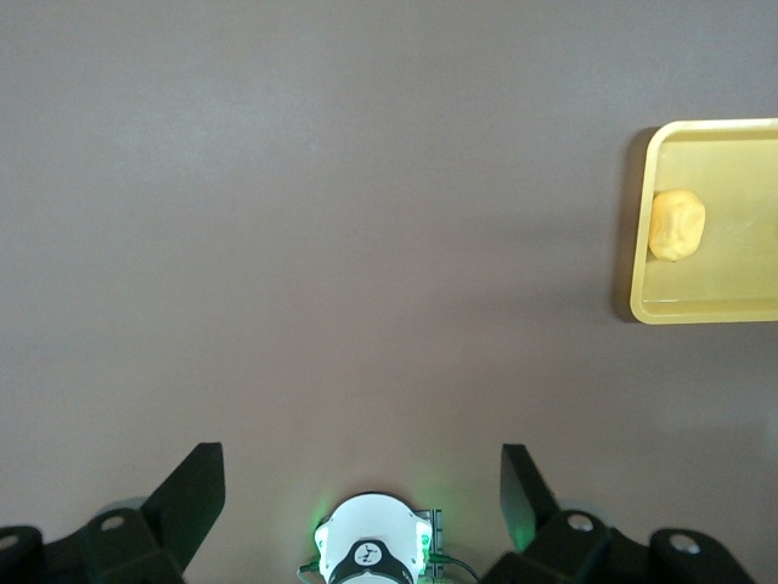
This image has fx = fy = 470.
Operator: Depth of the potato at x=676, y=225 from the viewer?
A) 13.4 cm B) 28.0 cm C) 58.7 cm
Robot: C
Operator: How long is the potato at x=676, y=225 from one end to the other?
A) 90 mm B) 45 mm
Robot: A
